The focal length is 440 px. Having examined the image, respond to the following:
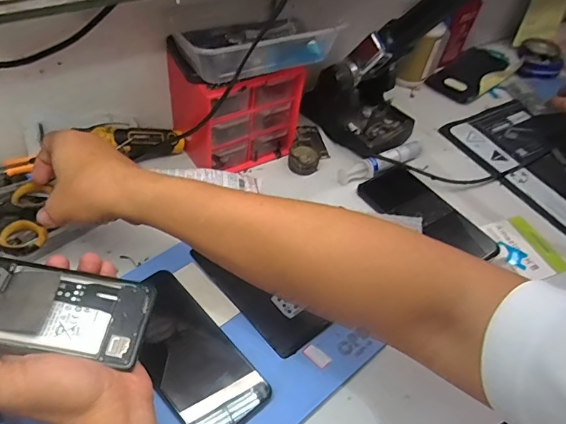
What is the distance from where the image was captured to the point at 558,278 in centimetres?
52.7

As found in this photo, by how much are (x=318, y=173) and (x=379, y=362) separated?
0.264 m

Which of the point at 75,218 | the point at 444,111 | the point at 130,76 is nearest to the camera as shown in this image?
the point at 75,218

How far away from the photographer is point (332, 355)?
404 mm

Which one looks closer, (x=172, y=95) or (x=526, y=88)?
(x=172, y=95)

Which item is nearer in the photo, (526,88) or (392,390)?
(392,390)

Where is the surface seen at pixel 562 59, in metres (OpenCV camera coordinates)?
(0.500, -0.267, 0.874)

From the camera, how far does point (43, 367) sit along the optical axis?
25.4 centimetres

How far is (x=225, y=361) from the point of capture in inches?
14.88

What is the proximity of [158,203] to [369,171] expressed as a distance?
0.317 meters

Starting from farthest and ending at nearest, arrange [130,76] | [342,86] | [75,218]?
[342,86], [130,76], [75,218]

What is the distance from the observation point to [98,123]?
0.525m

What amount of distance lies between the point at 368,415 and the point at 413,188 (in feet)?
1.004

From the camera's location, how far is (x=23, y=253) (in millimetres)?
395

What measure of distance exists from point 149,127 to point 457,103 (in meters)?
0.479

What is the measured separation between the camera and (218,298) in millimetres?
428

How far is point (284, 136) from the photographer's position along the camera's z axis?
22.87 inches

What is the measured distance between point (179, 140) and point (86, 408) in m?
0.368

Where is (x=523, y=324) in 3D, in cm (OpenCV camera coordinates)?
(13.7, 6.6, 25.8)

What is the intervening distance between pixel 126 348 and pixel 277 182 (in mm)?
306

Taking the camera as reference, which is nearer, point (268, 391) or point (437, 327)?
point (437, 327)

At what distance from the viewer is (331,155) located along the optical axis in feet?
2.021

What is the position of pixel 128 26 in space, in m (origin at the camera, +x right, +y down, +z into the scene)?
(-0.162, -0.190, 0.480)
